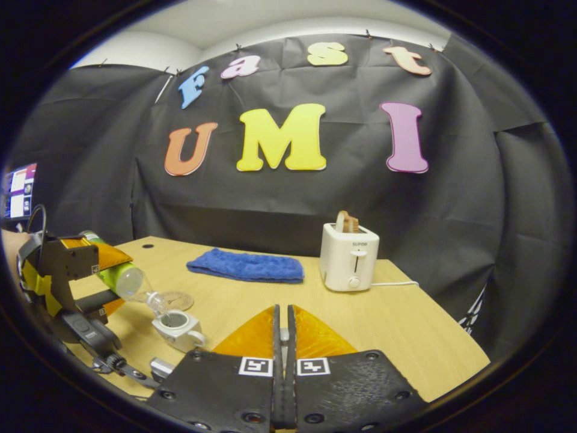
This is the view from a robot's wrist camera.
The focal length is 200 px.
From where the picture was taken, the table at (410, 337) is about 22.8 centimetres away.
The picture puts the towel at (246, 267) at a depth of 53.6 centimetres.
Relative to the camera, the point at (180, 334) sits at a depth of 17.5 centimetres.
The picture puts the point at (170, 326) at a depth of 19.8 centimetres.
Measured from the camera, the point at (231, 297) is 38.8 centimetres away.
